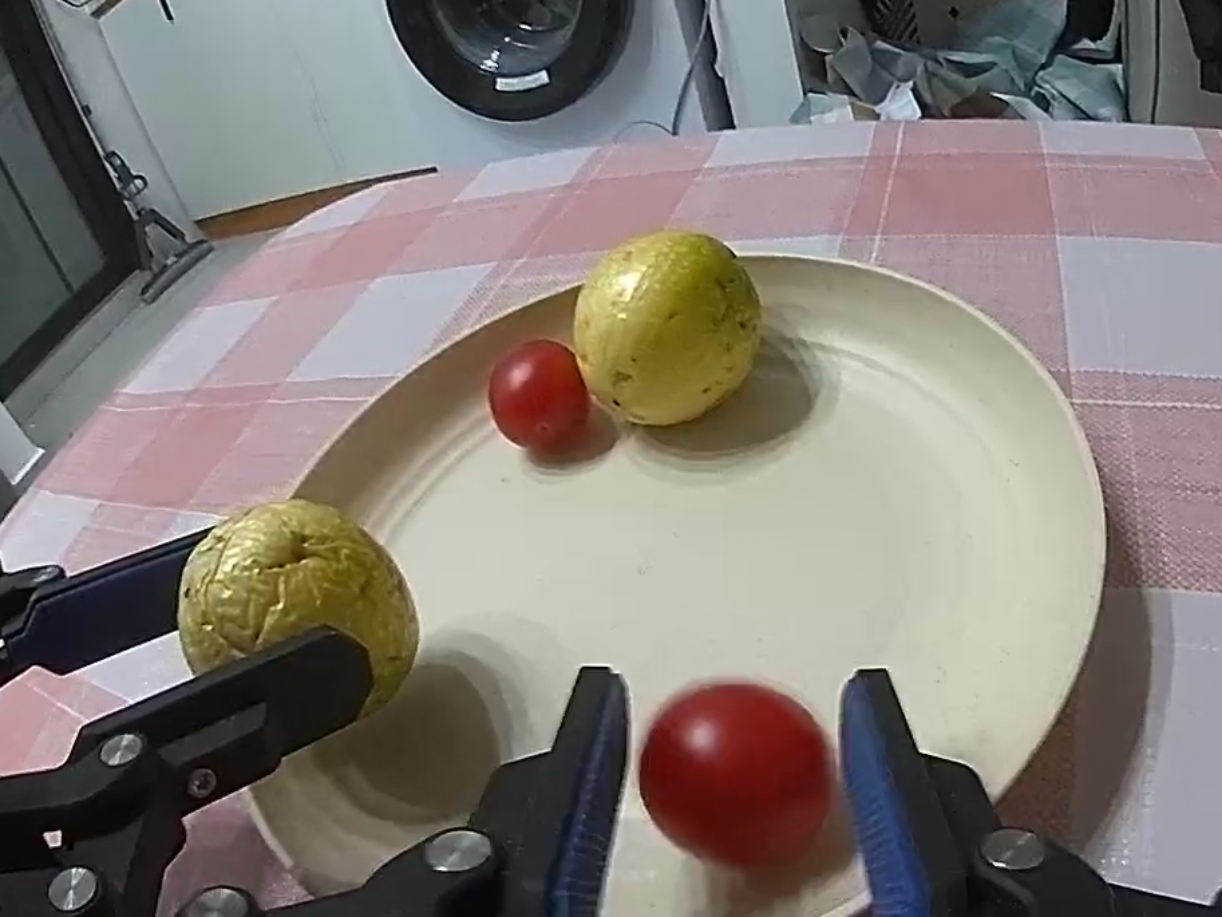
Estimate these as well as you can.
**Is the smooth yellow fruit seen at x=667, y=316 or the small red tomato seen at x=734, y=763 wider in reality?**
the smooth yellow fruit

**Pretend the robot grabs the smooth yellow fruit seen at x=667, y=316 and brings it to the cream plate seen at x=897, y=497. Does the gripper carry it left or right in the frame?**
right

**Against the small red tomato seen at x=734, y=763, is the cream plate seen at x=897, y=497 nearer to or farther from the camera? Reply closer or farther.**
farther

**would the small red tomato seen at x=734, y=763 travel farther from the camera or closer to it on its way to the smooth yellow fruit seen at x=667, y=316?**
farther

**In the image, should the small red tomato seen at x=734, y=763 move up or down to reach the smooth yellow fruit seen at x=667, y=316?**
up

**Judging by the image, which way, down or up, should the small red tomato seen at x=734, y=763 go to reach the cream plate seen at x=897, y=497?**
up

